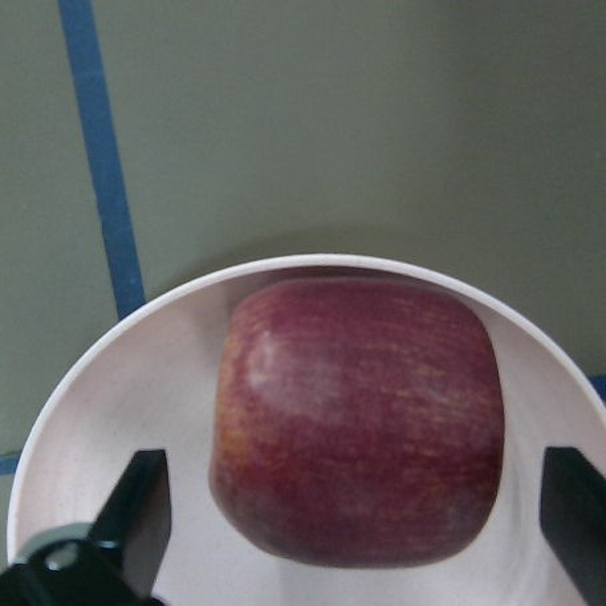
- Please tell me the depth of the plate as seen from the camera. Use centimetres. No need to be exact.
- 20 centimeters.
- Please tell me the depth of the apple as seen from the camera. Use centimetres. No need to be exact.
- 13 centimeters.
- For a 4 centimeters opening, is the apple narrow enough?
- No.
